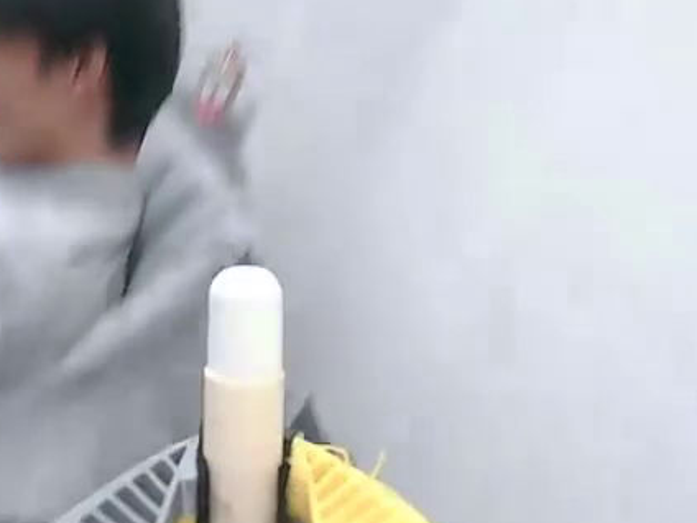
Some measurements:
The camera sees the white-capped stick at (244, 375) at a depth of 5.0 in.
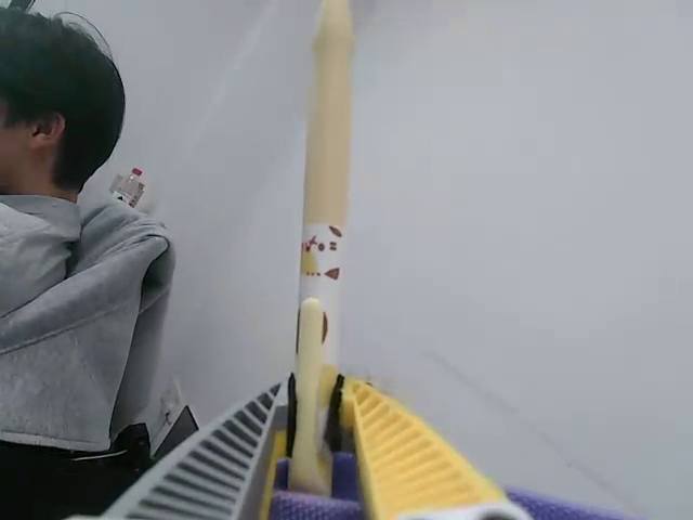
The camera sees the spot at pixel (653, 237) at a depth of 24.8 in.
